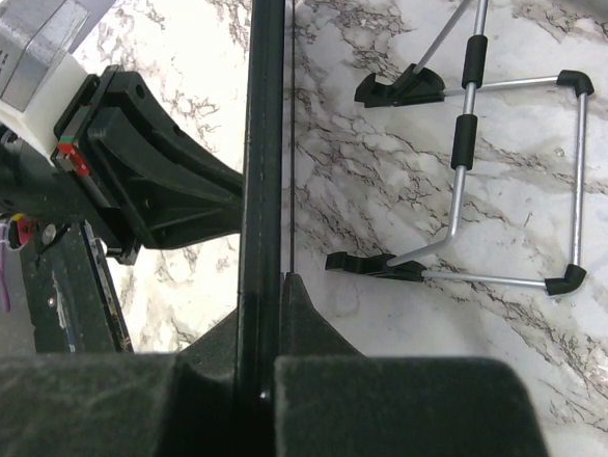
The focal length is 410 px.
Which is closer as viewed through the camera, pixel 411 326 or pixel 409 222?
pixel 411 326

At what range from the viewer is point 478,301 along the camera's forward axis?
11.05 inches

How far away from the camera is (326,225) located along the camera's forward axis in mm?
357

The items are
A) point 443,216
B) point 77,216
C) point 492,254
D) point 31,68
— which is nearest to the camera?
point 31,68

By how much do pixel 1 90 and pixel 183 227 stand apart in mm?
125

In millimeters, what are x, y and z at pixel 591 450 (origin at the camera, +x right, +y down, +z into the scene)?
(163, 125, 230)

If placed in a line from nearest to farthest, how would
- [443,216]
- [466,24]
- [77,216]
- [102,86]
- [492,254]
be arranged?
[102,86]
[77,216]
[492,254]
[443,216]
[466,24]

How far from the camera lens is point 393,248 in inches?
12.65

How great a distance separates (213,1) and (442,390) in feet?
2.00

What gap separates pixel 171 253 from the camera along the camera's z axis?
0.44 m

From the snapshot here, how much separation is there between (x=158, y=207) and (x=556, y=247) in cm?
25.7

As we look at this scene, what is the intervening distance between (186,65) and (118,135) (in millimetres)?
372

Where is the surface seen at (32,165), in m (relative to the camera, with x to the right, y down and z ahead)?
(-0.151, -0.035, 0.222)

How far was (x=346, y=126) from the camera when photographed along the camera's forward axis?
377 millimetres

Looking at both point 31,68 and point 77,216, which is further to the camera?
point 77,216

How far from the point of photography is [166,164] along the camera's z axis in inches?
8.96

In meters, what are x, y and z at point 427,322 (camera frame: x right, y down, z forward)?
(0.089, 0.067, 0.293)

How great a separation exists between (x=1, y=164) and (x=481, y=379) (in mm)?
268

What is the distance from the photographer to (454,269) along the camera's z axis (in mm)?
294

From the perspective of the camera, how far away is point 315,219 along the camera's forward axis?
0.36 m

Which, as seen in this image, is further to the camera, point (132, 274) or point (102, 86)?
point (132, 274)

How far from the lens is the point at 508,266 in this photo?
10.94 inches

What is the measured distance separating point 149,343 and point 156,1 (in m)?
0.51
